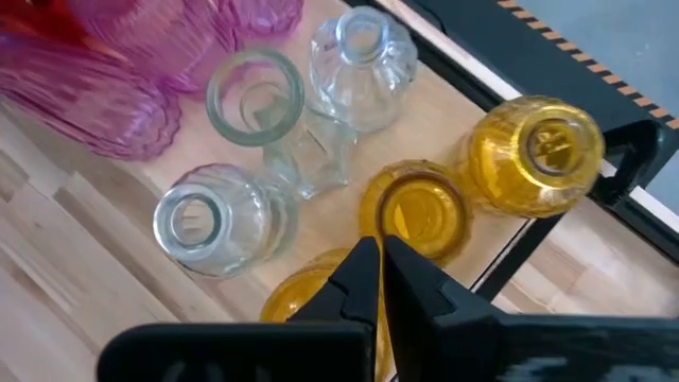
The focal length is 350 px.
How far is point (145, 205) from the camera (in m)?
0.408
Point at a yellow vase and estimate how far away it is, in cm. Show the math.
Position in the image: (526, 158)
Endpoints: (503, 211), (554, 99)
Span in the image = sqrt((554 - 503)^2 + (211 - 99)^2) = 123 px
Actual span ≈ 5.6 cm
Depth = focal length * actual span / span in the image = 350 * 5.6 / 123 = 15.9 cm
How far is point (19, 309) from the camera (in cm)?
41.1
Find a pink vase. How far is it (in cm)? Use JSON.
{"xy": [69, 85], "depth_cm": 18.5}
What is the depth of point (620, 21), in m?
1.207
